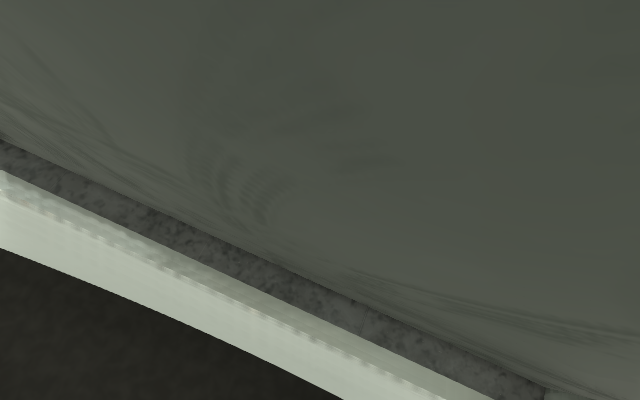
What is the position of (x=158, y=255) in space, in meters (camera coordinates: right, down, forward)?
(-0.552, 0.190, 1.076)

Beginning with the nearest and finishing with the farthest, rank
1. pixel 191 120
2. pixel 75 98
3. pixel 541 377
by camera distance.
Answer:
pixel 191 120 → pixel 75 98 → pixel 541 377

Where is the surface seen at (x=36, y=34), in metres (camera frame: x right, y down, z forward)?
(-0.311, -0.181, 0.345)

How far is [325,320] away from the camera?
1.039 metres

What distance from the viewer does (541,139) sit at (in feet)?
0.635

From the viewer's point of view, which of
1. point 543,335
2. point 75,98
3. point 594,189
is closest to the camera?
point 594,189

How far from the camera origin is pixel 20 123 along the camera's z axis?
2.601 feet

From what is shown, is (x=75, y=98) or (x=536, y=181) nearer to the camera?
(x=536, y=181)

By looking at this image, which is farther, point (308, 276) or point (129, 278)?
point (308, 276)

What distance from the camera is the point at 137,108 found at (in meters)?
0.408

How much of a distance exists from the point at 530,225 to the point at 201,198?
2.011 feet

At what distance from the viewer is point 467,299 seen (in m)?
0.539

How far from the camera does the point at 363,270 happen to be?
66.0 centimetres

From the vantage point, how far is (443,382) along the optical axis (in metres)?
0.996

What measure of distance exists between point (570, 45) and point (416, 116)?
90 millimetres

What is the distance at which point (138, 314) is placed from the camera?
1.014 m

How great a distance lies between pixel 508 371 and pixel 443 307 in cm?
61.1

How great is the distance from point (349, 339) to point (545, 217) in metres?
0.886

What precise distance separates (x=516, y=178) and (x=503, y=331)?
528mm

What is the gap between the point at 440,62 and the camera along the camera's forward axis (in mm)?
177

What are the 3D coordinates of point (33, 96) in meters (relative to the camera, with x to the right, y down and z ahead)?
(-0.499, -0.180, 0.548)

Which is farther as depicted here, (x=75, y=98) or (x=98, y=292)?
(x=98, y=292)

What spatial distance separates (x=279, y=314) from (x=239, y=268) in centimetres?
20.6
